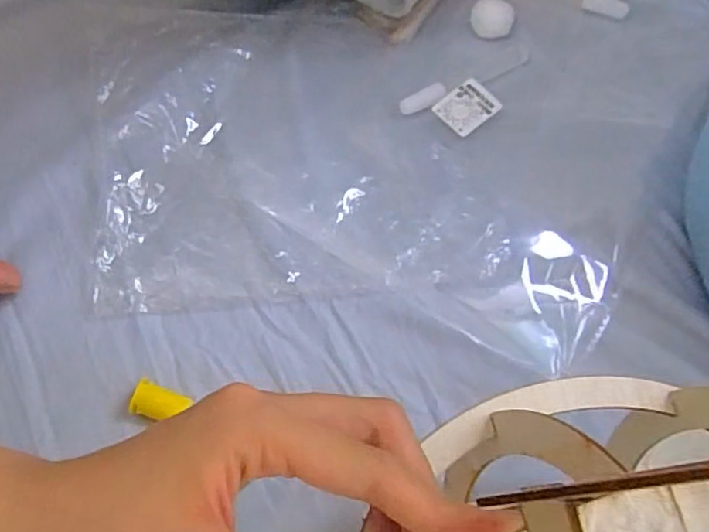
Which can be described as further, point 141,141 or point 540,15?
point 540,15

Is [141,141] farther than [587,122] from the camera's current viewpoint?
No

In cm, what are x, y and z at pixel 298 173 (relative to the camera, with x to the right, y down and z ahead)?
(-3.8, -5.9, 40.5)

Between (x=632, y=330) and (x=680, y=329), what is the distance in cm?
3.1

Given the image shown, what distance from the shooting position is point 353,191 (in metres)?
0.407

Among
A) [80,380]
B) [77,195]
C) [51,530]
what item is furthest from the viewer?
[77,195]

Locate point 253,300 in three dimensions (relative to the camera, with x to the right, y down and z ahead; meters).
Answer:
(-0.061, 0.021, 0.366)

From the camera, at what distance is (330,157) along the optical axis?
1.367 feet

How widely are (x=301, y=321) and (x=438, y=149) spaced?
5.84 inches

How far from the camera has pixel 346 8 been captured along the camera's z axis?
459 millimetres

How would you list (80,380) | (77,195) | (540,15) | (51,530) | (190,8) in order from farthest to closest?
(540,15) > (190,8) > (77,195) > (80,380) > (51,530)

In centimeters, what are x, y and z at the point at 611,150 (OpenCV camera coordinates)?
(16.3, -7.3, 43.9)

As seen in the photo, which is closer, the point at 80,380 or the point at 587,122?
the point at 80,380

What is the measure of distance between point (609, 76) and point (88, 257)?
1.217ft

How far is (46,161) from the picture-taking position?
0.389m

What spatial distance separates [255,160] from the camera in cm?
40.5

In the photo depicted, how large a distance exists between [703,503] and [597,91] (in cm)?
34.1

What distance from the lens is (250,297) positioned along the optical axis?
1.202ft

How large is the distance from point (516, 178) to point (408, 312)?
0.381 ft

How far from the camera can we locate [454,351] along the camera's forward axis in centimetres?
37.7

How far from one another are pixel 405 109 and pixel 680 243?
0.190 m

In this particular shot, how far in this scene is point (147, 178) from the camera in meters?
0.390

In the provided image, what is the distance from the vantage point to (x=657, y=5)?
1.628 feet
